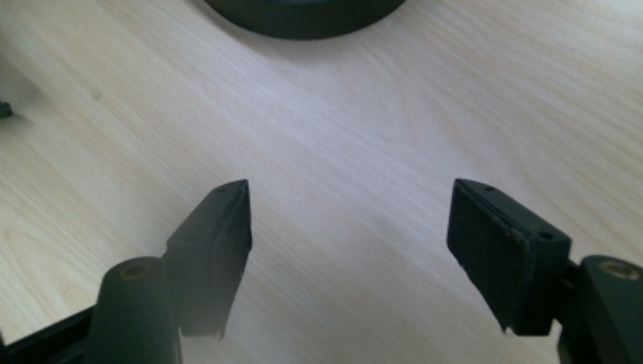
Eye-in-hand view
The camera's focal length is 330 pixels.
Prompt: Give me the range from the camera to the spot at pixel (228, 331). Use centimeters.
Response: 15.5 centimeters.

Prompt: In terms of distance to the camera, which is greater: the spot at pixel (457, 211) or the spot at pixel (586, 21)?
Response: The spot at pixel (586, 21).

Prompt: What depth does the camera see the spot at pixel (38, 238) at? Use centimeters.
Response: 16.6 centimeters.

Prompt: Give the depth of the spot at pixel (264, 93) relative to the camera. Use centimeters.
Response: 17.2 centimeters.

Prompt: the depth at the spot at pixel (360, 275)? Use centimeters.
Response: 15.5 centimeters.

Prompt: How far from the camera would you say the spot at pixel (328, 73) is? Use centimeters.
Response: 17.2 centimeters.

Prompt: Any idea how far the spot at pixel (360, 275) is from the spot at pixel (264, 93)? Use centimeters.
Response: 10.4 centimeters.

